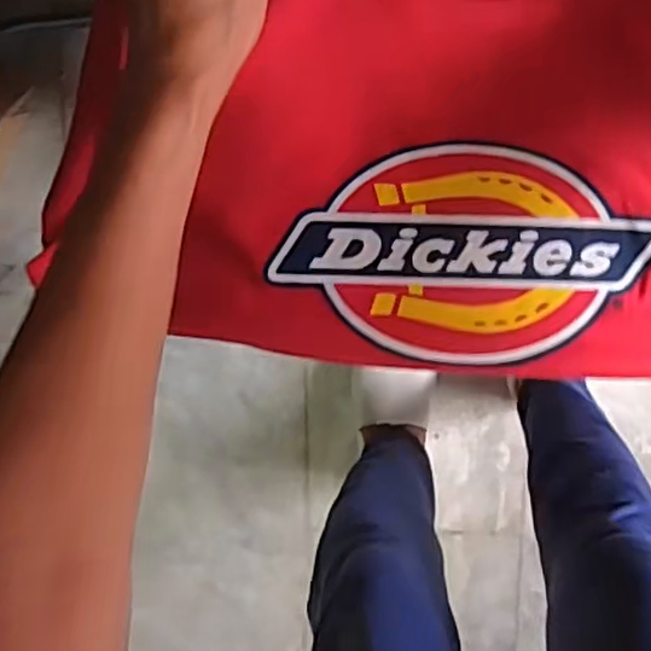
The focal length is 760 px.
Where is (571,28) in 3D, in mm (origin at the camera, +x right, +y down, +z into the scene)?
(139, -167, 393)

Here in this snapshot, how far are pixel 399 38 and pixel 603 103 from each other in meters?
0.125

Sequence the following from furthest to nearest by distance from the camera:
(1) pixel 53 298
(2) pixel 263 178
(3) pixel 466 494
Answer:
(3) pixel 466 494 > (2) pixel 263 178 > (1) pixel 53 298

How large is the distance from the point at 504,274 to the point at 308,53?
17.7 cm

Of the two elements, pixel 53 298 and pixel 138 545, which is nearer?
pixel 53 298

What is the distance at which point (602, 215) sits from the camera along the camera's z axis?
0.438 meters

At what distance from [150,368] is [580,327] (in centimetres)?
25.0

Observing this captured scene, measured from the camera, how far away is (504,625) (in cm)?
114.5

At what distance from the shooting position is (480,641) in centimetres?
117.8

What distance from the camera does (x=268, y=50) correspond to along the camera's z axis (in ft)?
1.371

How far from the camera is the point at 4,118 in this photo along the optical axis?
90.4 cm

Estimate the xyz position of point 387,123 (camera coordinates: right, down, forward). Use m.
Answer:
(0.037, -0.120, 0.433)

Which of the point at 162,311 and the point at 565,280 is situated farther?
the point at 565,280

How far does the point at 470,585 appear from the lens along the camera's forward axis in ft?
3.802

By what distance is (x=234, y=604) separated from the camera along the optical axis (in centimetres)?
117.8

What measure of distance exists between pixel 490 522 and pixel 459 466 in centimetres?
9.7

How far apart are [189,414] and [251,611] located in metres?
0.304

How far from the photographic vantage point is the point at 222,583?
3.870ft

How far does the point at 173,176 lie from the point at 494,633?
3.281ft

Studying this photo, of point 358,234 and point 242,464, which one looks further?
point 242,464

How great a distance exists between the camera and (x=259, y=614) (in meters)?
1.174

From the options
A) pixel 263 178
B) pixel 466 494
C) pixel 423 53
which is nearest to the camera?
pixel 423 53

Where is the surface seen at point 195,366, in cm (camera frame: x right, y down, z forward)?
(-16.5, 4.5, 104.4)
